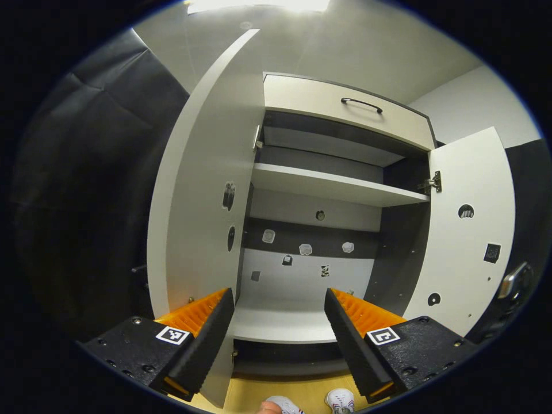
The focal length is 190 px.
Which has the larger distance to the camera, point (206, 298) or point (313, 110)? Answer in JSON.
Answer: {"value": "point (313, 110)"}
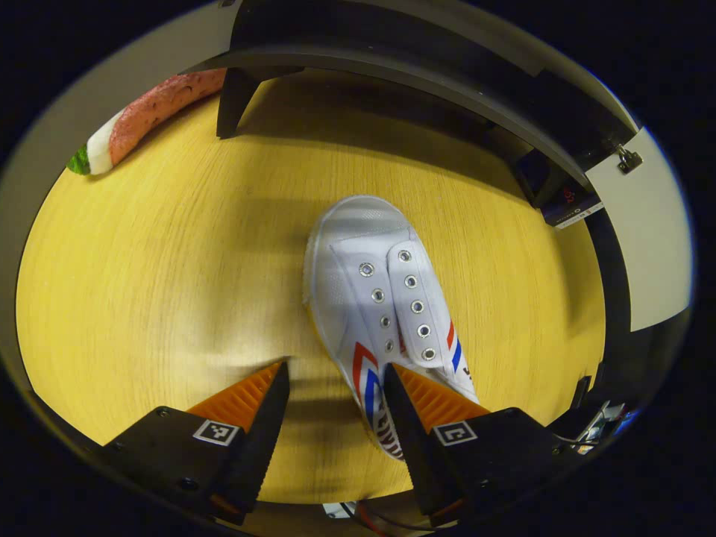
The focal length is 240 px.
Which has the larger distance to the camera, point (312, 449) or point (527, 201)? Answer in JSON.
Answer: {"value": "point (527, 201)"}
